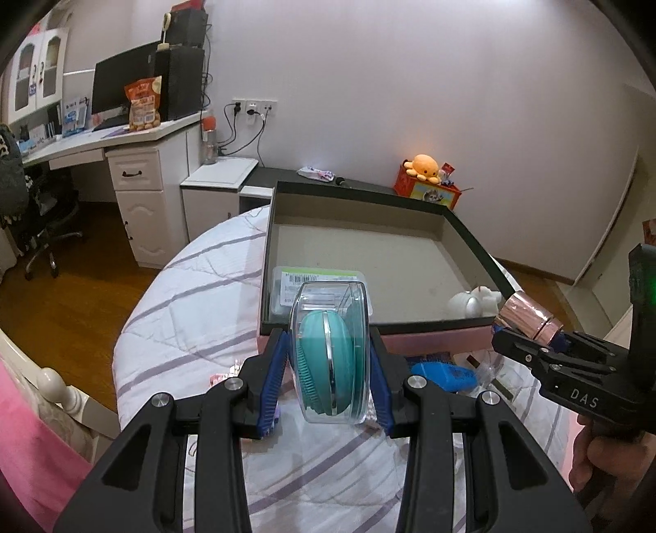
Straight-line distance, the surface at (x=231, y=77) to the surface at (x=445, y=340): 143.8 cm.
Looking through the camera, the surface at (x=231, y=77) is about 97.0 cm away.
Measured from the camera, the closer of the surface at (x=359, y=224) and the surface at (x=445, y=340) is the surface at (x=445, y=340).
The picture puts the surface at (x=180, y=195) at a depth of 102.4 cm.
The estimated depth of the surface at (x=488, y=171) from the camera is 128.6 cm.
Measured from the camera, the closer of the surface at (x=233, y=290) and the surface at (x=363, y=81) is the surface at (x=233, y=290).
